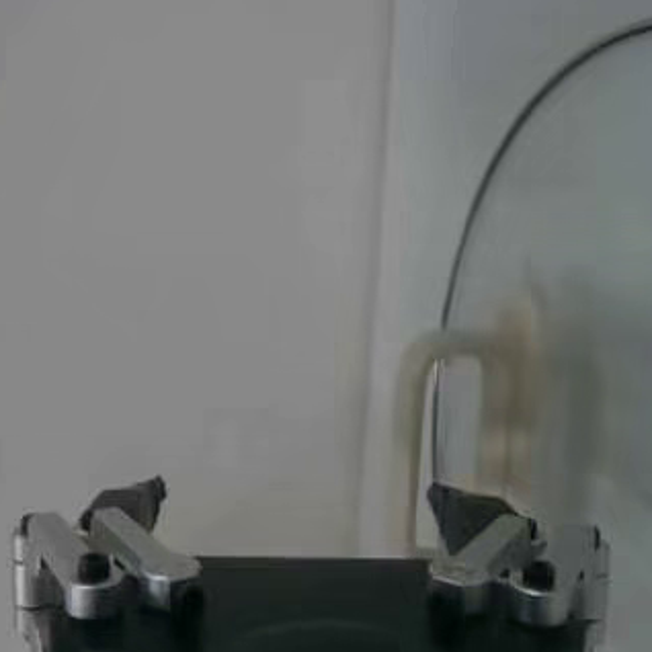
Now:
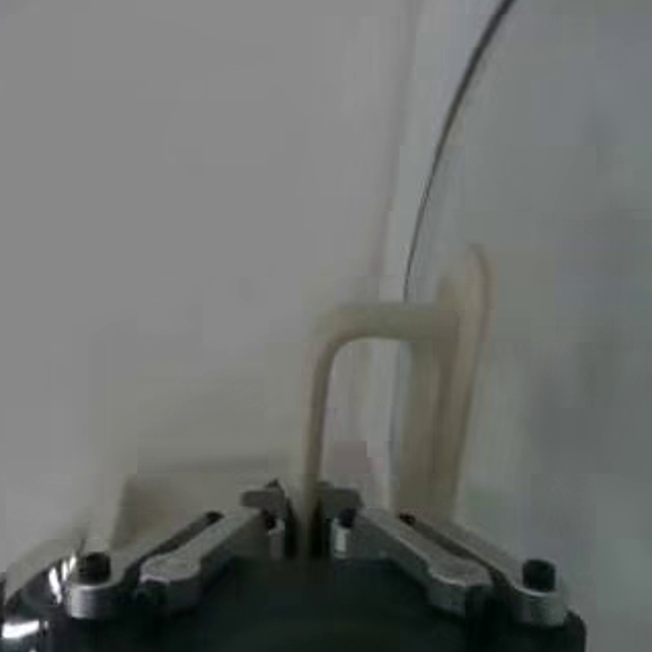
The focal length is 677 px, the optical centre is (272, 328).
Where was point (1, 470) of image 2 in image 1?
[8, 623]
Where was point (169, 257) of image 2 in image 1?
[172, 402]
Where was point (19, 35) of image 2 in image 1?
[41, 218]
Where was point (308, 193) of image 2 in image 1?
[296, 339]
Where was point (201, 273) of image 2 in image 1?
[203, 416]
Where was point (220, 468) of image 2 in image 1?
hidden
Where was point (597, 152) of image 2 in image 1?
[530, 292]
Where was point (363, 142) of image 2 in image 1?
[342, 292]
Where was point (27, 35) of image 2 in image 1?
[48, 217]
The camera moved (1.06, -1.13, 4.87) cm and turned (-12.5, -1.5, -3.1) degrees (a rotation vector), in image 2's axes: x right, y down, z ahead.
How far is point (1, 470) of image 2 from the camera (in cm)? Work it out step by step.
In image 1: (8, 623)
Lens distortion: small
Without the rotation = (8, 623) rotated by (12.5, 1.5, 3.1) degrees = (34, 445)
Disparity in x = 34 - 1 = 33 px
Pixels from centre = 34 - 272 = -238 px
Depth = (focal length * move right - pixels from centre * move ahead) / disparity = (677 * 1.06 - (-238) * 4.87) / 33 = (717.62 - (-1159.06)) / 33 = 1876.68 / 33 = 56.9 cm
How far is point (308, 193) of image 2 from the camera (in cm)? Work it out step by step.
In image 1: (296, 339)
Lens distortion: small
Without the rotation = (296, 339) rotated by (12.5, 1.5, 3.1) degrees = (318, 191)
Disparity in x = 318 - 308 = 10 px
Pixels from centre = 318 - 272 = 46 px
Depth = (focal length * move right - pixels from centre * move ahead) / disparity = (677 * 1.06 - 46 * 4.87) / 10 = (717.62 - 224.02) / 10 = 493.6 / 10 = 49.4 cm
